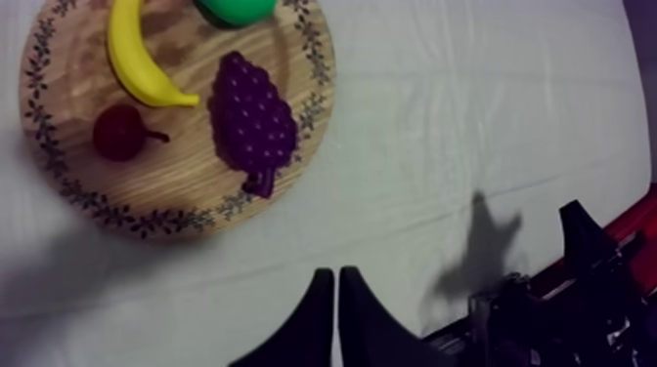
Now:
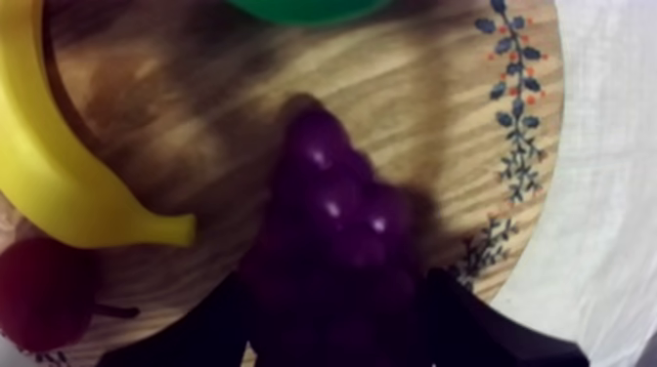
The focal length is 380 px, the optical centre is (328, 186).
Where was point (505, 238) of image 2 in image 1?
[321, 102]
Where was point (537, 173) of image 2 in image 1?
[327, 74]
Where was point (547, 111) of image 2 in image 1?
[326, 52]
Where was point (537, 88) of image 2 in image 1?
[320, 44]
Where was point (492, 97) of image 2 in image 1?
[303, 49]
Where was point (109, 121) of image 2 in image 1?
[165, 62]
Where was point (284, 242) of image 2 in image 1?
[236, 81]
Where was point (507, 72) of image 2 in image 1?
[308, 40]
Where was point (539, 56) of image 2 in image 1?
[319, 34]
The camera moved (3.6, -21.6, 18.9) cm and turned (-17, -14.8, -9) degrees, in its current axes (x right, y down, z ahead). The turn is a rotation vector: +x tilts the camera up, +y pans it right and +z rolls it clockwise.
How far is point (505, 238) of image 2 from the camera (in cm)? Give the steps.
In image 1: (321, 102)
Lens distortion: too large to triangulate
Depth by eye ≈ 15.2 cm
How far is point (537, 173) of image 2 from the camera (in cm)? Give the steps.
In image 1: (327, 74)
Lens distortion: too large to triangulate
Depth by eye ≈ 14.3 cm
